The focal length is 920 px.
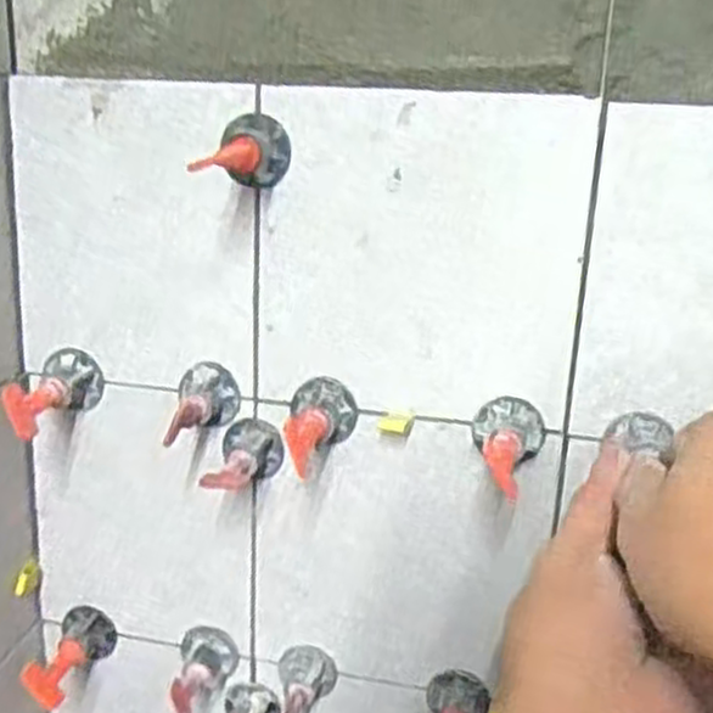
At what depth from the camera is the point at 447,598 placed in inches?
18.40

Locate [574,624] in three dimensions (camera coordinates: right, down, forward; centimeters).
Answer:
(7.7, 9.5, 32.5)

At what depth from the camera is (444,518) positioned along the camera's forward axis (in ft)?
1.487

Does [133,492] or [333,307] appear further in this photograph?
[133,492]

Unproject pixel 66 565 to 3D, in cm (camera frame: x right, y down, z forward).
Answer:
(-16.4, 11.8, 51.5)

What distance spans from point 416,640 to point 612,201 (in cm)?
24.2

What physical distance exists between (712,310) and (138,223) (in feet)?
0.876

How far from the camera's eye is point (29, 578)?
0.502m

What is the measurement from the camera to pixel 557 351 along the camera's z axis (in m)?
0.422

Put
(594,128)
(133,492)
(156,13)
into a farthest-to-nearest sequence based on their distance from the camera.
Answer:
(133,492), (156,13), (594,128)

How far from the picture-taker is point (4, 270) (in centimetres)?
45.4

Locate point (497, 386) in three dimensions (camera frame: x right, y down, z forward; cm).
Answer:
(6.6, 1.4, 43.2)

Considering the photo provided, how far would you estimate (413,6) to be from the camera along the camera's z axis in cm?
41.2

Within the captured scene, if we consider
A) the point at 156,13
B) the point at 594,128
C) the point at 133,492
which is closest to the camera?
the point at 594,128

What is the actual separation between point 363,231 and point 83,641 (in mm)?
276

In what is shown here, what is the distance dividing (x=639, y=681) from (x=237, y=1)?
1.084 ft

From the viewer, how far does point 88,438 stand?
0.483m

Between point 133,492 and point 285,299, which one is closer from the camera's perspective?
point 285,299

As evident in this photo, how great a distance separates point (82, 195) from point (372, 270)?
147 millimetres

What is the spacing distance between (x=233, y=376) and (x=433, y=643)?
0.173 m

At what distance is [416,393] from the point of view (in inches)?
17.28

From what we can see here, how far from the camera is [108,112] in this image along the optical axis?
434mm

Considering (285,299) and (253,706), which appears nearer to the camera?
(285,299)
